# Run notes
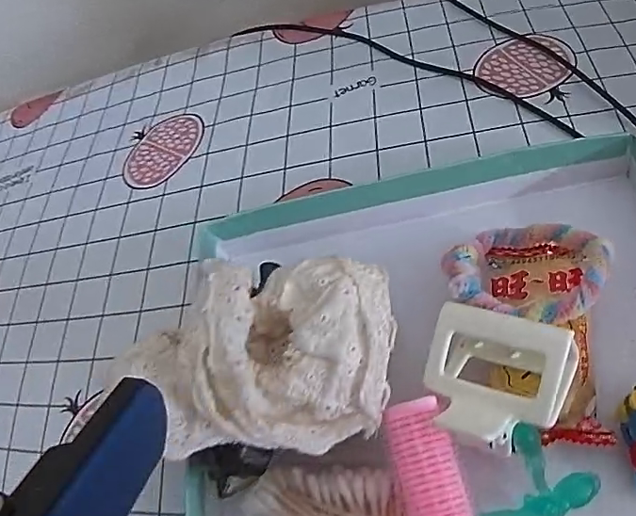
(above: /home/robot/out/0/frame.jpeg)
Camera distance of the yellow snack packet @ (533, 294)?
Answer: 23.1 cm
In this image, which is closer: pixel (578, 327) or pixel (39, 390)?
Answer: pixel (578, 327)
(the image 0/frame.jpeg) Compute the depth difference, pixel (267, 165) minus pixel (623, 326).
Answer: 13.1 cm
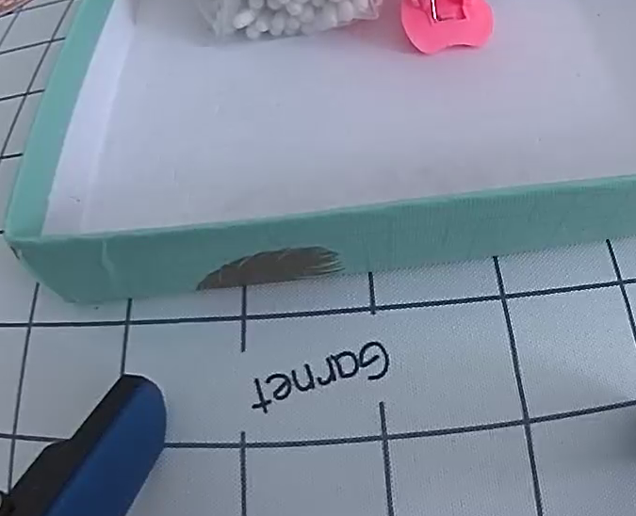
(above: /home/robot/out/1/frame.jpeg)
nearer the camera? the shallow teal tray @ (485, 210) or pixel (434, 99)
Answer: the shallow teal tray @ (485, 210)
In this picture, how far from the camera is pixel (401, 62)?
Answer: 16.4 cm
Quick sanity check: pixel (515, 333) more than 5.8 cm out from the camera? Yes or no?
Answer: yes
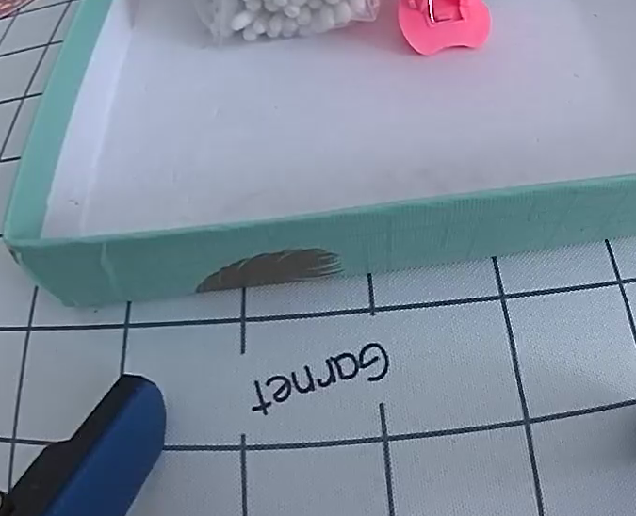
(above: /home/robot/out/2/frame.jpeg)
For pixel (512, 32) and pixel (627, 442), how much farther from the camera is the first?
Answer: 6.2 cm
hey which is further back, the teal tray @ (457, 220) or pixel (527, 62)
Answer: pixel (527, 62)
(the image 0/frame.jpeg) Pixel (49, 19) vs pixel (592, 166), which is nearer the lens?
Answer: pixel (592, 166)
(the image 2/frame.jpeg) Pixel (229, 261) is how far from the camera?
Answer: 11.8 cm
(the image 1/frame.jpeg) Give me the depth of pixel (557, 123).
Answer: 14.6 cm
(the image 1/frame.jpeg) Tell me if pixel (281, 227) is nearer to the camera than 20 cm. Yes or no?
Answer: yes
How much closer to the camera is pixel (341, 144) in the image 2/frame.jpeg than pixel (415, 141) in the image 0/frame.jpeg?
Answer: 18.5 cm
